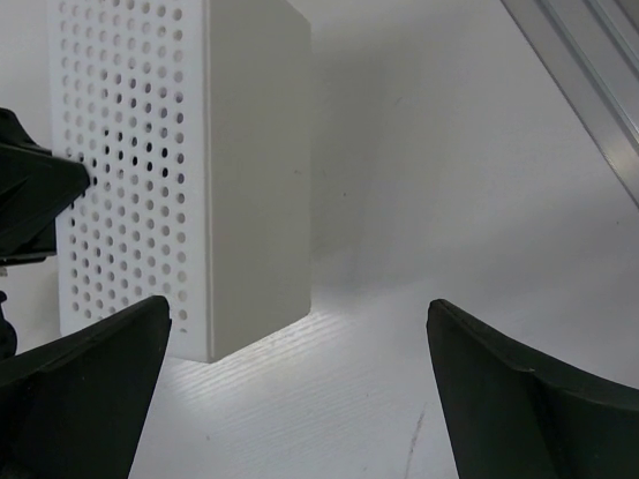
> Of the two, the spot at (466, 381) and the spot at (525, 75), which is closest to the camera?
Closer: the spot at (466, 381)
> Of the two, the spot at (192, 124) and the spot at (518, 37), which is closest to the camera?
Closer: the spot at (192, 124)
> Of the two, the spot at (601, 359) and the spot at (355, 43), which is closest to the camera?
Closer: the spot at (601, 359)
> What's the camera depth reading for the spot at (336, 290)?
The camera is 15.1 inches from the spot at (336, 290).
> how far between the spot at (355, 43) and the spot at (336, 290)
Around 8.6 inches, point to point.
